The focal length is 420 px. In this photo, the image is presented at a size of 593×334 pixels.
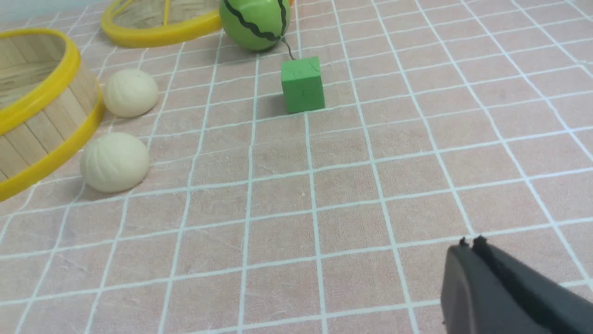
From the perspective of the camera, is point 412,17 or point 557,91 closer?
point 557,91

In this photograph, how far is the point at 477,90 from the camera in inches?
14.18

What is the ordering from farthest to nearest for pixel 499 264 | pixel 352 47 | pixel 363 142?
pixel 352 47 > pixel 363 142 > pixel 499 264

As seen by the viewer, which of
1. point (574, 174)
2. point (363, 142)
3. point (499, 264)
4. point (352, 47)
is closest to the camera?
point (499, 264)

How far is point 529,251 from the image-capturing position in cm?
24.5

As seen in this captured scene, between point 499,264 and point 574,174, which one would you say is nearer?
point 499,264

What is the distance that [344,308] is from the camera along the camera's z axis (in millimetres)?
240

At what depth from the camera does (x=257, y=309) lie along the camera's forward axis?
0.249 m

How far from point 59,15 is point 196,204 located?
55.4 cm

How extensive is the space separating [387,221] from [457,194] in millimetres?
52

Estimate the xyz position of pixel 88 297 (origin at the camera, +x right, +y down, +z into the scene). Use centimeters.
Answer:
(-13.6, 8.3, 27.7)

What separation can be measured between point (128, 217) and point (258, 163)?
10.9 cm

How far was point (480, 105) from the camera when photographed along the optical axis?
1.137ft

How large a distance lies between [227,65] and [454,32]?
24.3 cm

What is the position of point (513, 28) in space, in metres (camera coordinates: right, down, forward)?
(0.216, -0.141, 0.420)

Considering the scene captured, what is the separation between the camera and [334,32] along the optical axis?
480 millimetres

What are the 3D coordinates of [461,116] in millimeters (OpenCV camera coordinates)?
(133, -44, 340)

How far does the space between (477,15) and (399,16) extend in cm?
8.2

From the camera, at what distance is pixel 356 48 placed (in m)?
0.448

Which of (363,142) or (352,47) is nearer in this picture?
(363,142)

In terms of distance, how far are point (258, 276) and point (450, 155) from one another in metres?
0.165

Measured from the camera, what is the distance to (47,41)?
46.5 cm

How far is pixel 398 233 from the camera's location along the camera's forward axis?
0.270 m
